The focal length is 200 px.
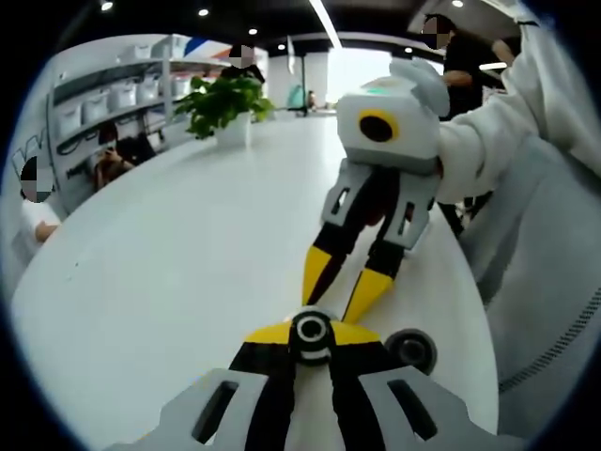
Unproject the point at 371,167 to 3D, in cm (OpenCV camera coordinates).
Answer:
(5.3, -5.0, 15.2)

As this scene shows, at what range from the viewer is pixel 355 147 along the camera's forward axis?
5.33 inches

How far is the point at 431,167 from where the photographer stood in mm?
118

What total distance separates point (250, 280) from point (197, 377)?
101 mm

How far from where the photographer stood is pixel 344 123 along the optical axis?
12.1 cm

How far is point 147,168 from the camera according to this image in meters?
0.602

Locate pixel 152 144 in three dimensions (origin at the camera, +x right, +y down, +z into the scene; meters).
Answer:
(-1.774, -0.980, 1.634)

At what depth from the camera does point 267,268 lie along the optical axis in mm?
188

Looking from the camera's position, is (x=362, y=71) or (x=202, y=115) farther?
(x=362, y=71)

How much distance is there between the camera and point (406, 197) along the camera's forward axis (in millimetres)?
131

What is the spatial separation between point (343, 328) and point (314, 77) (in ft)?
17.465

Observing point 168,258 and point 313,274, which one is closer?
point 313,274

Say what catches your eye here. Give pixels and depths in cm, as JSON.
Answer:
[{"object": "small metal wheel", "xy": [311, 332], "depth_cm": 11.9}, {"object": "potted plant", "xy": [226, 102], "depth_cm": 52.2}]

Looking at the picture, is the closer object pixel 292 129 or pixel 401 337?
pixel 401 337

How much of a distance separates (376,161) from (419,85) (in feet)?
0.230

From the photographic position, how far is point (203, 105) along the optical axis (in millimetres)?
506

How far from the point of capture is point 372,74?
348.6 centimetres

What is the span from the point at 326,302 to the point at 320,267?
0.035m
